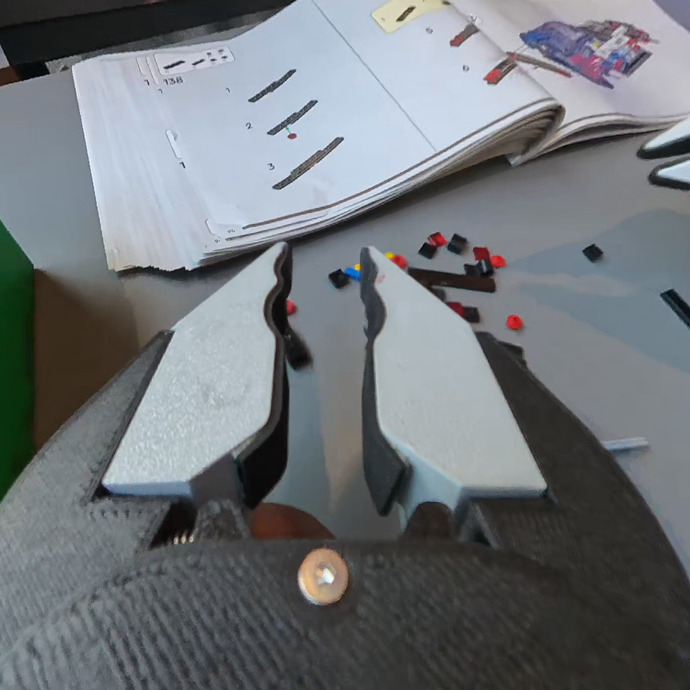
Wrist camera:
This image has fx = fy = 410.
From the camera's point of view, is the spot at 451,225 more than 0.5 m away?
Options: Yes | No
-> No
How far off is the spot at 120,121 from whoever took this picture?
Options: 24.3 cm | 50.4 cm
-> 24.3 cm
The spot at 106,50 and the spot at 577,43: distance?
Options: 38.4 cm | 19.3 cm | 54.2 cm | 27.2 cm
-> 38.4 cm
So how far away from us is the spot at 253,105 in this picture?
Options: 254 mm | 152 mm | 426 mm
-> 254 mm
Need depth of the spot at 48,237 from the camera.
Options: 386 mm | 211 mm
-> 211 mm
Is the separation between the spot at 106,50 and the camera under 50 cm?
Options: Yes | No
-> Yes
